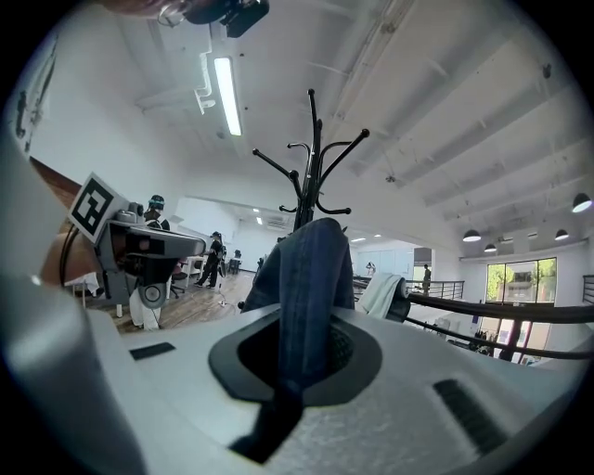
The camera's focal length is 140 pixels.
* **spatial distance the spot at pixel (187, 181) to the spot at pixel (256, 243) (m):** 2.94
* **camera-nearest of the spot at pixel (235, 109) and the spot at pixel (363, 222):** spot at pixel (235, 109)
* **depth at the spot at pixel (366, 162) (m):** 2.82
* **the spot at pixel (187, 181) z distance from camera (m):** 2.67
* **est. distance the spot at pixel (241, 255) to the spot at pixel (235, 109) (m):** 4.33
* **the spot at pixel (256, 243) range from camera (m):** 4.88
